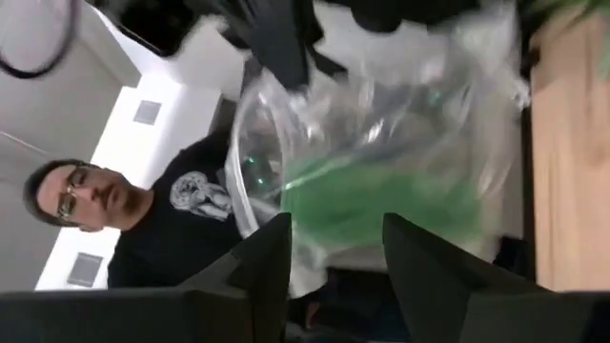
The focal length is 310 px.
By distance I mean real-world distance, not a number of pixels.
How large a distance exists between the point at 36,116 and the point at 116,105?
91.9 cm

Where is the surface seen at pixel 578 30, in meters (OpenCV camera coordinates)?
(0.317, -0.169, 0.364)

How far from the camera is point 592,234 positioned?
0.968 feet

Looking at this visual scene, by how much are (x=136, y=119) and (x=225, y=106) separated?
977mm

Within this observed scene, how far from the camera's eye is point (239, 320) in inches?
2.09

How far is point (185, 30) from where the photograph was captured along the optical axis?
0.205m

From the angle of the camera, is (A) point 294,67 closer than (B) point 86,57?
Yes

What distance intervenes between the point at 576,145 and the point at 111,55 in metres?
3.994

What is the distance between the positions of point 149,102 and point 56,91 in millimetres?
890

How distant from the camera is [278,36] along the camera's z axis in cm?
15.3

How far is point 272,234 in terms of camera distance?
8.6cm

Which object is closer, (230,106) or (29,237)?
(29,237)

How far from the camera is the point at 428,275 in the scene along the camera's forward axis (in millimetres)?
74

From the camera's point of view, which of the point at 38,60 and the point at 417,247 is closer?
the point at 417,247

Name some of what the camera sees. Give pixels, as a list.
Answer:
- bandage [381, 204]
- person [144, 229]
- bag [381, 143]

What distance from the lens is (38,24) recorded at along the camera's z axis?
2.511 meters

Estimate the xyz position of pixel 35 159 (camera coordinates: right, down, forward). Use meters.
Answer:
(-2.338, -0.117, 2.595)

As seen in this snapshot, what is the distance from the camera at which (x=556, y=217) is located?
1.115ft
